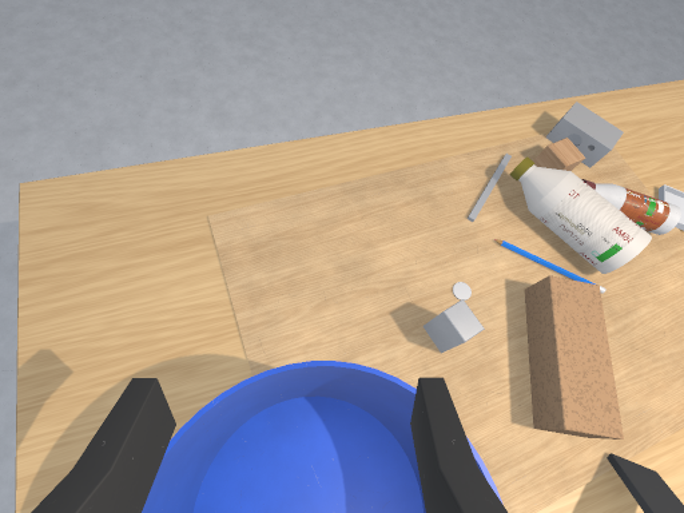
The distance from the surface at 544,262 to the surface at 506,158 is 6 inches.
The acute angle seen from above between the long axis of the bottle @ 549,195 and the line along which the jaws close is 47 deg.
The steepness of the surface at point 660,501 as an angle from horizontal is 47 deg.
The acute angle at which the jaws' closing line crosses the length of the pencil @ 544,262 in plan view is 26 deg.
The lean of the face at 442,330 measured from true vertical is 0 deg.
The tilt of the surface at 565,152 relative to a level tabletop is 1 deg.
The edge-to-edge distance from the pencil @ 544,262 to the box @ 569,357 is 1 inch.
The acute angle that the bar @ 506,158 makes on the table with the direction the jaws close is 56 deg.
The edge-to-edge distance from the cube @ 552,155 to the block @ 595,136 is 1 inch.
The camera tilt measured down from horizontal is 65 deg.
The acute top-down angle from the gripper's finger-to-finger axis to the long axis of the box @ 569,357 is 81 deg.
